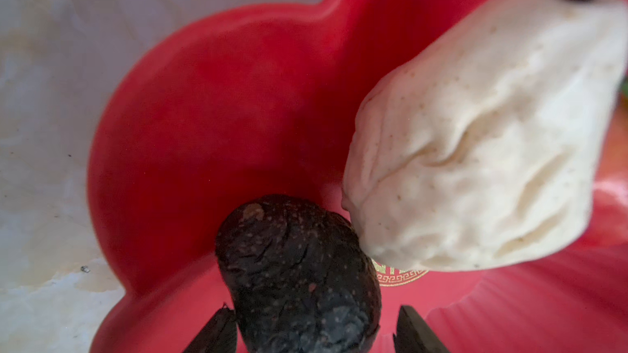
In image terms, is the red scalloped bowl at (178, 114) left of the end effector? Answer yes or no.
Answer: Yes.
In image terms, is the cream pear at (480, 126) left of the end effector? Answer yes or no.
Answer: No.
